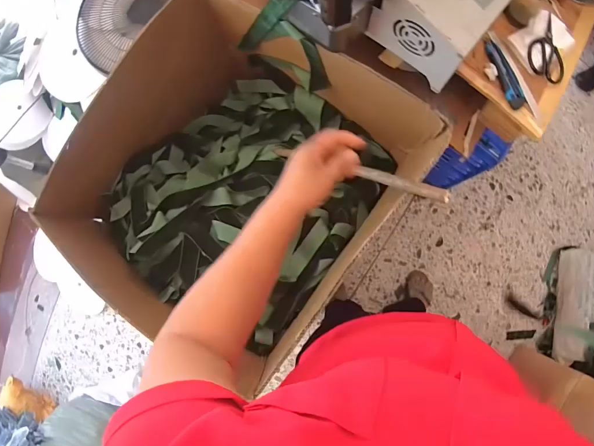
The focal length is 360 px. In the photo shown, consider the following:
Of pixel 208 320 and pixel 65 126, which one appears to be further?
pixel 65 126

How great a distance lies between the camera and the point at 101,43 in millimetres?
768

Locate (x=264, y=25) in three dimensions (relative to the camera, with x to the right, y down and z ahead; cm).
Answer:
(-7.1, -37.9, 61.1)

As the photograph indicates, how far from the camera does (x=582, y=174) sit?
126.6cm

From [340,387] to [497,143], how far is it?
27.22 inches

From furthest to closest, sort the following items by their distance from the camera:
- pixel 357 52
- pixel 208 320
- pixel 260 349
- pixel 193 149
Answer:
pixel 193 149
pixel 260 349
pixel 357 52
pixel 208 320

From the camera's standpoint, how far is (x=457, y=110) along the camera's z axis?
67.0 centimetres

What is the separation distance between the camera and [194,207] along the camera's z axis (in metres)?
0.758

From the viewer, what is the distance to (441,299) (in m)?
1.275

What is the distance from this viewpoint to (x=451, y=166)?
2.910 ft

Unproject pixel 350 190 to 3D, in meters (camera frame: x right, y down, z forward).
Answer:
(0.132, -0.081, 0.881)

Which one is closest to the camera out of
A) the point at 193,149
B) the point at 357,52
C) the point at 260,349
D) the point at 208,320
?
the point at 208,320

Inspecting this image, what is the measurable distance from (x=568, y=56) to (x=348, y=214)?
660mm

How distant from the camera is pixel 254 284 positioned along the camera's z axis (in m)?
0.354

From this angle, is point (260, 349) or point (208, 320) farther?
point (260, 349)

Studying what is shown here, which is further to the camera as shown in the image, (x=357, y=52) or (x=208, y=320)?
(x=357, y=52)

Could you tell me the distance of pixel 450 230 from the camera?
1.286 metres

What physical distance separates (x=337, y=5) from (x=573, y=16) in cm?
67.5

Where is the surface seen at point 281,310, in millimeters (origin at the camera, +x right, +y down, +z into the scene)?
(-36, 191, 771)

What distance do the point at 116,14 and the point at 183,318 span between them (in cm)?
86.8

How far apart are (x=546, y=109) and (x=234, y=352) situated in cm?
68.5

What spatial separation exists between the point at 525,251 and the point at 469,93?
2.992ft

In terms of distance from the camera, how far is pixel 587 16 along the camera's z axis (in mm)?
555
